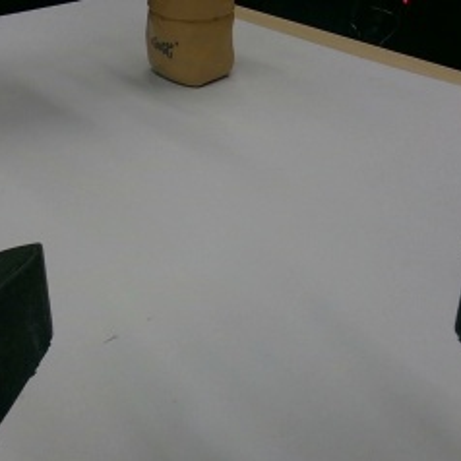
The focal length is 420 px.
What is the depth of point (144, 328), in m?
0.19
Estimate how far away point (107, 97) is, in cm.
37.1
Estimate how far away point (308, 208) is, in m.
0.25
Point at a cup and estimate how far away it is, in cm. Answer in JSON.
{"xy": [190, 39], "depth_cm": 35.6}
